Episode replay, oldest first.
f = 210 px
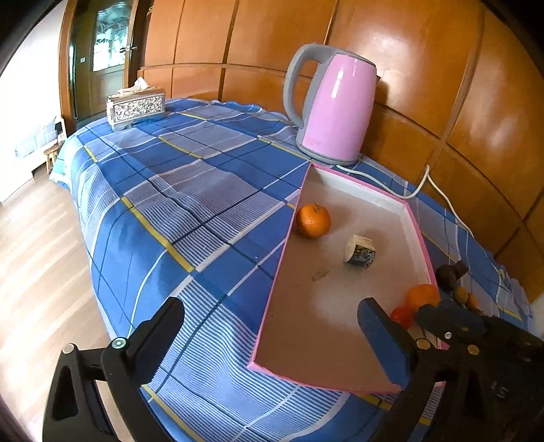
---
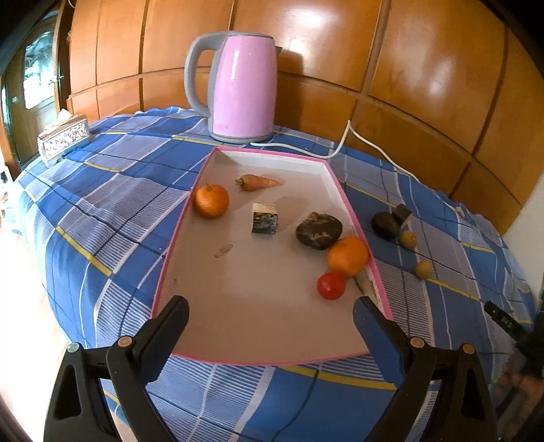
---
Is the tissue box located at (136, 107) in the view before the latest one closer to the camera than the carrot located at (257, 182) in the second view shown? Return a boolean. False
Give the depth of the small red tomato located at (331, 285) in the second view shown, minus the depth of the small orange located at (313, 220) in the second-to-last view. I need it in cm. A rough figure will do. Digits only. -4
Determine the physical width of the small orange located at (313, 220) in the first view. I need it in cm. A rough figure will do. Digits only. 4
